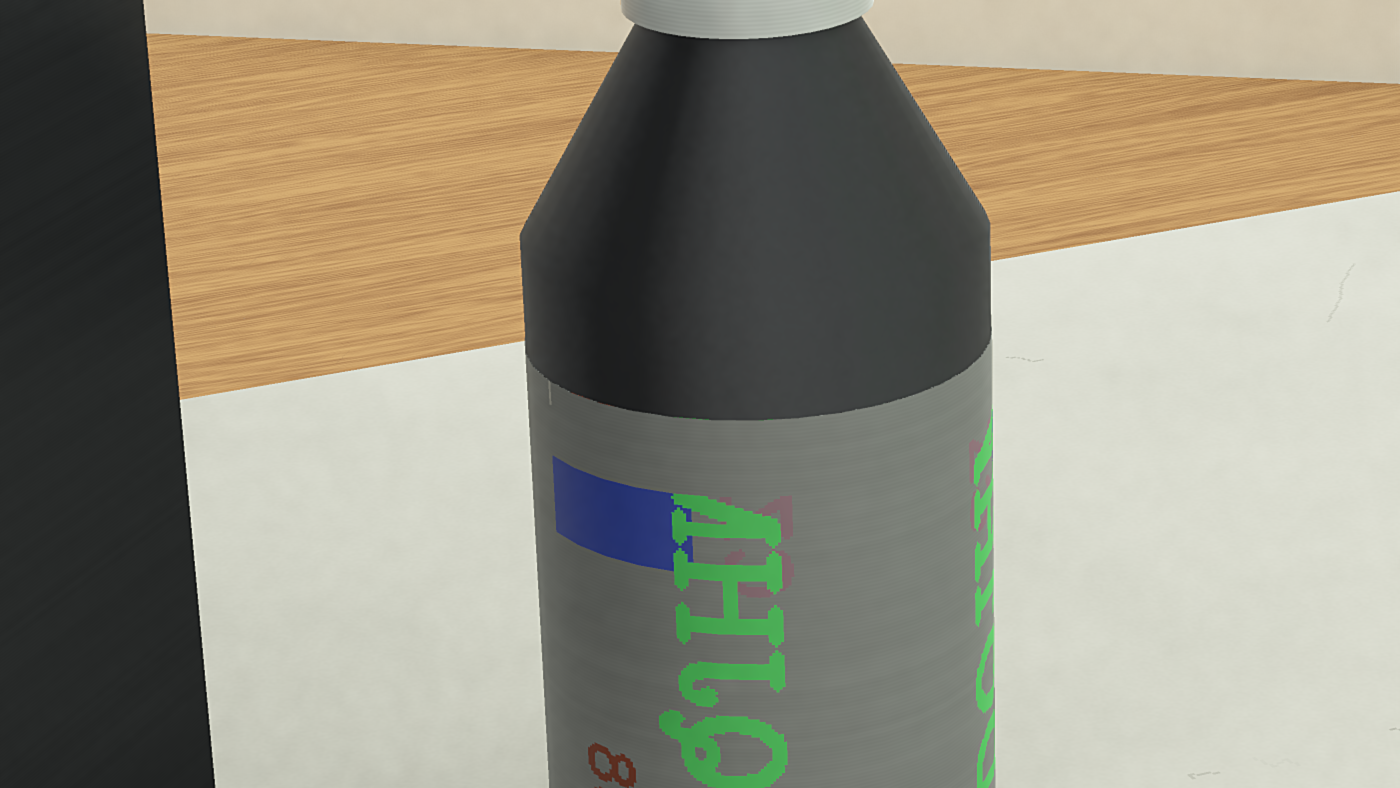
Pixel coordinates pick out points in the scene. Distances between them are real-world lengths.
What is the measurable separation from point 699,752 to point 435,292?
7.315ft

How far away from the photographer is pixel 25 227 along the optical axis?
405mm

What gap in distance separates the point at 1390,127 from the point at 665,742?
2559 mm

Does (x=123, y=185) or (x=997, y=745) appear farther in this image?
(x=997, y=745)

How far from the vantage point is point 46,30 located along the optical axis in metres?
0.405

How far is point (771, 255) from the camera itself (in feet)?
1.432

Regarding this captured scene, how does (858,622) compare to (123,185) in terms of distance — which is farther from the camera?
(858,622)

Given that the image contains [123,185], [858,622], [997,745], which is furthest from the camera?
[997,745]

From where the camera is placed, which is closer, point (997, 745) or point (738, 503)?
point (738, 503)

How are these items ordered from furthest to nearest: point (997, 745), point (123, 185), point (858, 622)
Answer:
1. point (997, 745)
2. point (858, 622)
3. point (123, 185)

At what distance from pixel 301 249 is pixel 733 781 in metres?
2.337

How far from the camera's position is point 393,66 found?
3196 millimetres

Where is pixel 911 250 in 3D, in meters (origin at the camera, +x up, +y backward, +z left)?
(0.017, -0.442, -0.025)

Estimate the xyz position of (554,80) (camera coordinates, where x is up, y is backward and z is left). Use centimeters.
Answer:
(25.8, -314.2, 12.0)

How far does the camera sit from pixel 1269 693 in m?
0.551

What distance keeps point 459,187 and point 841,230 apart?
8.087ft

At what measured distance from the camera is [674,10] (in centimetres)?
43.9

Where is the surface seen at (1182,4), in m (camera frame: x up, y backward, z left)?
(0.314, -3.074, -0.389)

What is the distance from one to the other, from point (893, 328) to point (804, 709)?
4.8 cm

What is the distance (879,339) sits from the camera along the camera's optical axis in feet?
1.445

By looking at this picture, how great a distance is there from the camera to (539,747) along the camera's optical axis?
0.543 meters

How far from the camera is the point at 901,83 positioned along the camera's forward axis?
1.490 feet

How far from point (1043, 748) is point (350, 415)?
17.4 centimetres
